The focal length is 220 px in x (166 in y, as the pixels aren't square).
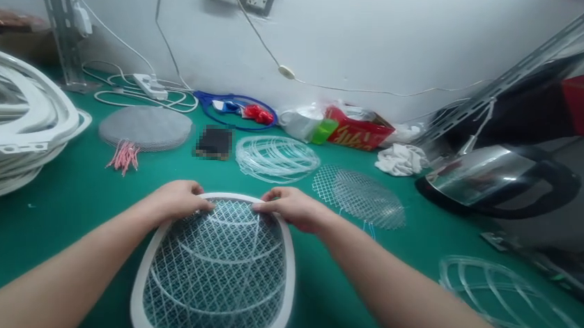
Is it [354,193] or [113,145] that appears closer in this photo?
[113,145]

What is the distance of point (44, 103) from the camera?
24.8 centimetres

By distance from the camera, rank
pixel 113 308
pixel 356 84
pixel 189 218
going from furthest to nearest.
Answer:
1. pixel 356 84
2. pixel 189 218
3. pixel 113 308

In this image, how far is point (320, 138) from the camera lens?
2.295 feet

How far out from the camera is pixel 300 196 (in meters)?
0.311

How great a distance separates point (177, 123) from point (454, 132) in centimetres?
107.1

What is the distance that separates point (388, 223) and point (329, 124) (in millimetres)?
370

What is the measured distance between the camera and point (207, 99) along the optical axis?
0.657 meters

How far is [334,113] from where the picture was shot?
2.560ft

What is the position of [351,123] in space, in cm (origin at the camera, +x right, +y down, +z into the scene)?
(17.7, -16.7, 71.4)

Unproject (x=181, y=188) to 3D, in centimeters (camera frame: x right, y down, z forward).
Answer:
(-13.7, 4.1, 25.6)

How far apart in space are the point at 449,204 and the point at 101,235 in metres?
0.752

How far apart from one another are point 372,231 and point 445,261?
0.420 feet

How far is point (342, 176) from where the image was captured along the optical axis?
600 millimetres

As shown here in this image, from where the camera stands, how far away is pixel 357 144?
80.3 cm

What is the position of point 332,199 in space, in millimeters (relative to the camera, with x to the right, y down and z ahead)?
(82, 99, 504)

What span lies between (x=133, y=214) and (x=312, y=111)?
56.8 cm

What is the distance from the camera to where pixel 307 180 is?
0.527 metres

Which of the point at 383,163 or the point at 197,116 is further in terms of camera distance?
the point at 383,163

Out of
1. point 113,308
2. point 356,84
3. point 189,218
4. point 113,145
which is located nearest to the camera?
point 113,308

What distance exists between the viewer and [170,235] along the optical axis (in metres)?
0.267

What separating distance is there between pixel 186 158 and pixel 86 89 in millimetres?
399

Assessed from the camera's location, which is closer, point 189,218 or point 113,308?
point 113,308
